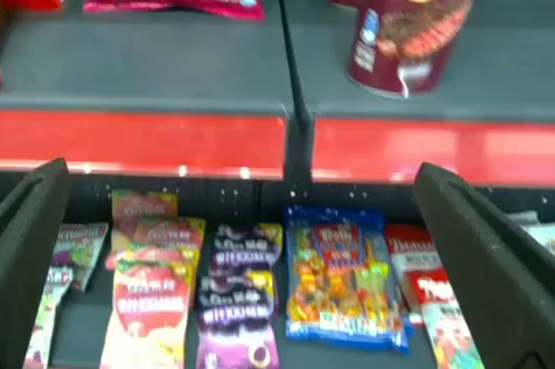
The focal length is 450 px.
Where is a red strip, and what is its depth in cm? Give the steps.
Position in the image: (371, 152)
Opposite edges: (480, 183), (481, 123)
Size in pixels = √((481 - 480)² + (183 - 123)²) = 60 px
Real size ≈ 3.7 cm
Depth = focal length · real size / size in pixels = 450 · 3.7 / 60 = 27.8 cm
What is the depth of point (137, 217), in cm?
76.2
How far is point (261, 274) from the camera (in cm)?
66.2
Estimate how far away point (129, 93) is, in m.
0.289
